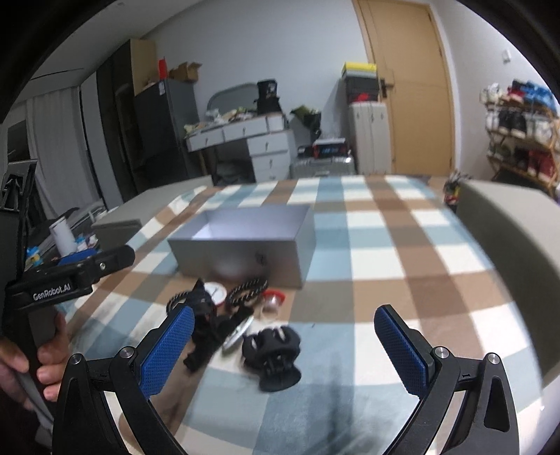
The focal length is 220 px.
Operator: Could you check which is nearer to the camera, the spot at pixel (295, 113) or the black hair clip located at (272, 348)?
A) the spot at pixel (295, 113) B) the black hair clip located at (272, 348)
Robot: B
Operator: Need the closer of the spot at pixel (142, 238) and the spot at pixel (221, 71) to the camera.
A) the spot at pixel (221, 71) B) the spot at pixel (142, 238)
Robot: B
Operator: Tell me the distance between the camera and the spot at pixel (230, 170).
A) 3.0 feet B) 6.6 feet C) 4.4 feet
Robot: B
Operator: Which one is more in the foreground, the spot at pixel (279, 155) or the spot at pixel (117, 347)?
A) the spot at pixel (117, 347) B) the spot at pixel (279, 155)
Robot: A
